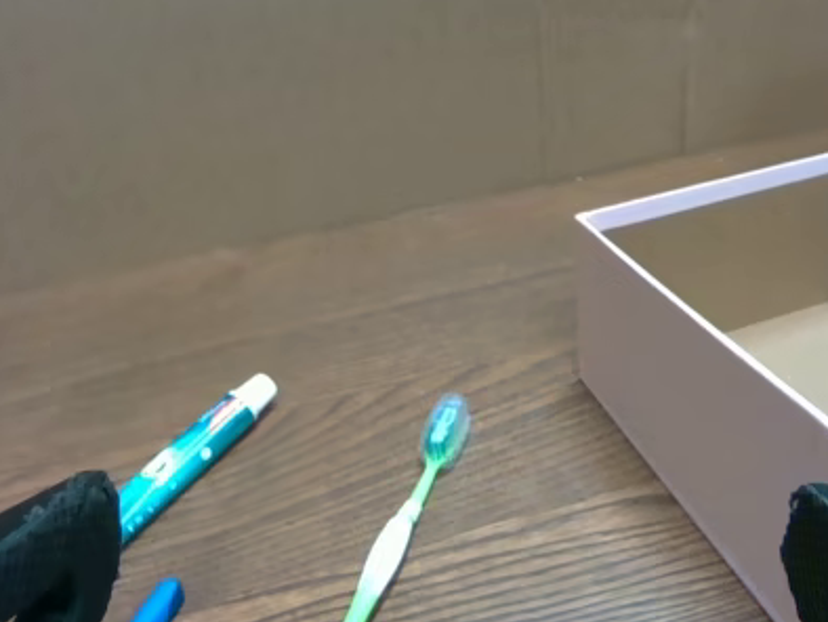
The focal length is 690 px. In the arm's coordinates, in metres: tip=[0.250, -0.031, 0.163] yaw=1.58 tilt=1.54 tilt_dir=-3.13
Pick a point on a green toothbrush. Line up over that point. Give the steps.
Green toothbrush: pixel (450, 421)
Where the gripper would land: below the image
Offset right in the image ≈ -0.018 m
Offset up in the image ≈ 0.198 m
Image right, in the arm's axes = (cos(yaw), sin(yaw)) = (cos(1.58), sin(1.58)) = (-0.009, 1.000)
Image up, in the arm's axes = (-sin(yaw), cos(yaw)) = (-1.000, -0.009)
Move = offset right * image right + offset up * image up = -0.018 * (-0.009, 1.000) + 0.198 * (-1.000, -0.009) = (-0.198, -0.020) m
Target = tip + move = (0.250, -0.031) + (-0.198, -0.020) = (0.052, -0.051) m
Length of the move = sqrt((-0.198)^2 + (-0.020)^2) = 0.199 m
Lined up before moving (within 0.02 m)? 0.199 >= 0.02, so no
